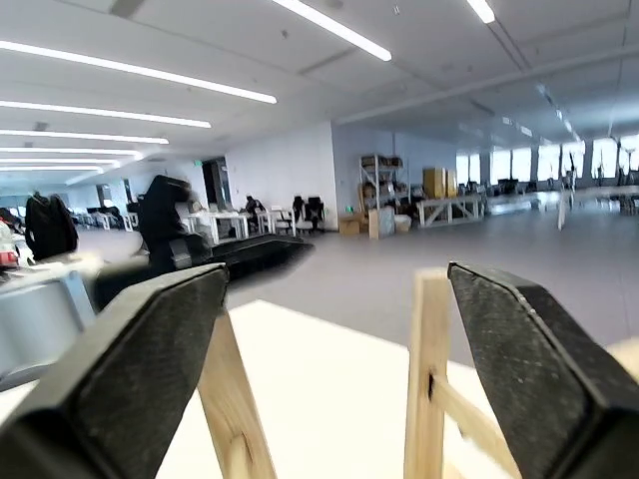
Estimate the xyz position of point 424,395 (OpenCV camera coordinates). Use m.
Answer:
(0.078, 0.113, 0.243)

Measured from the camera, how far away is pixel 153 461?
0.061m

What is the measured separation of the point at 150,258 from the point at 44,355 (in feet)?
0.261

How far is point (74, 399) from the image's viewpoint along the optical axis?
47 millimetres

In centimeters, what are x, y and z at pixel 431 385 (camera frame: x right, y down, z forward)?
(8.3, 10.4, 24.1)

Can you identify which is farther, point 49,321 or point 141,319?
point 49,321

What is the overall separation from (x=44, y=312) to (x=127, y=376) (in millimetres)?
172

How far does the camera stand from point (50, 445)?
0.144ft

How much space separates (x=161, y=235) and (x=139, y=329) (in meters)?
0.155

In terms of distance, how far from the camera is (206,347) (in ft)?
0.278

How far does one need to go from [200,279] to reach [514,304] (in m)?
0.078

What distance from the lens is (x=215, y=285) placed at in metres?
0.092

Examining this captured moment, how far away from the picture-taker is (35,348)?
175 millimetres

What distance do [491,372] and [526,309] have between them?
0.020m

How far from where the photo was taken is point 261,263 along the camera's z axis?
19.9cm

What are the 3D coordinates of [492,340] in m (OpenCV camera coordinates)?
(0.040, 0.021, 0.074)

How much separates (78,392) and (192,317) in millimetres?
31

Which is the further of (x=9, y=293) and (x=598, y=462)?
(x=9, y=293)

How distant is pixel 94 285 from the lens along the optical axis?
18.5 cm

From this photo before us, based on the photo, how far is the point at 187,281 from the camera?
0.077 meters
